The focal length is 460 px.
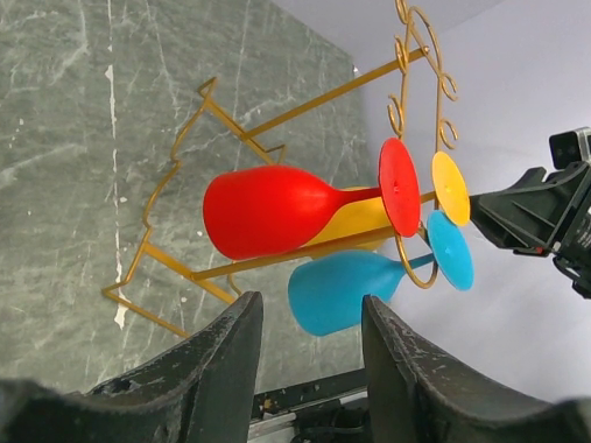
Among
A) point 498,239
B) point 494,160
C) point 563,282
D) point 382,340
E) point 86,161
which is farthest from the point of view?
point 494,160

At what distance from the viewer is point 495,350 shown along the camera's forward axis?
846 millimetres

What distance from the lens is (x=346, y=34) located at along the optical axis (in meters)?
1.01

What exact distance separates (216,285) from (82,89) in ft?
0.95

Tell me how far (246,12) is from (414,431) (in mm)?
866

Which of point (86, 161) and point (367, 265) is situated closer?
point (367, 265)

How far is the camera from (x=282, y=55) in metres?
0.88

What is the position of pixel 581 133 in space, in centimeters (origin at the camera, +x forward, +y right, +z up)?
(48.1, 30.9, 9.5)

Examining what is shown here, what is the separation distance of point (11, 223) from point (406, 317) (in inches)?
30.16

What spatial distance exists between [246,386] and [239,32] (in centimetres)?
77.7

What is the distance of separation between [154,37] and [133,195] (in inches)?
9.54

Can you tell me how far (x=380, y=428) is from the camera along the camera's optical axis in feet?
0.35

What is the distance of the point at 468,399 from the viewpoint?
0.222 ft

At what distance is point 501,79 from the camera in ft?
2.97

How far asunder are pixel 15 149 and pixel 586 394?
0.91 metres

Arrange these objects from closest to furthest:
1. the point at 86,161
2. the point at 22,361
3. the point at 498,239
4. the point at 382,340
the point at 382,340 → the point at 22,361 → the point at 498,239 → the point at 86,161

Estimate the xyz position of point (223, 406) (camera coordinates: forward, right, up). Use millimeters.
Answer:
(94, -15, -38)

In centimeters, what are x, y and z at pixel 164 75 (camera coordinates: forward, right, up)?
(65.1, -18.2, 20.3)

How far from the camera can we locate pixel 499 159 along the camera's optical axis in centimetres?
88.7

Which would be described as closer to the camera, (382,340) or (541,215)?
(382,340)

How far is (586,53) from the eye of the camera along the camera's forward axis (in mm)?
807

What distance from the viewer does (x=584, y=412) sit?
1.29 inches

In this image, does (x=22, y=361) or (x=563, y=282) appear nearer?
(x=22, y=361)
